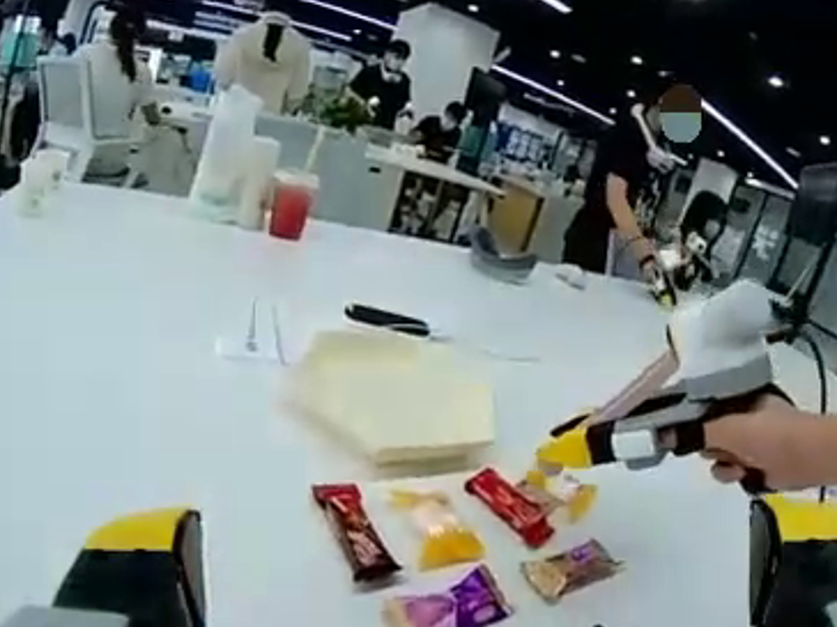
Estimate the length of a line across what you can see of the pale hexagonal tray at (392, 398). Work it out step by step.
Actual size ≈ 20.2 cm
Edge pixels: (287, 377), (495, 427)
Size in pixels = √((495 - 287)² + (427 - 377)²) = 214 px
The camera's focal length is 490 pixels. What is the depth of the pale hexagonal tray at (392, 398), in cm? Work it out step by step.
Distance from the camera = focal length · actual size / size in pixels = 490 · 20.2 / 214 = 46.3 cm
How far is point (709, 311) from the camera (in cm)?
29.7
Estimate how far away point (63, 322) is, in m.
0.379
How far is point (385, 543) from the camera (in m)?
0.311
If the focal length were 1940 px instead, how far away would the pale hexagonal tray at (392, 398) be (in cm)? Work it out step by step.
Distance from the camera = focal length · actual size / size in pixels = 1940 · 20.2 / 214 = 183.1 cm
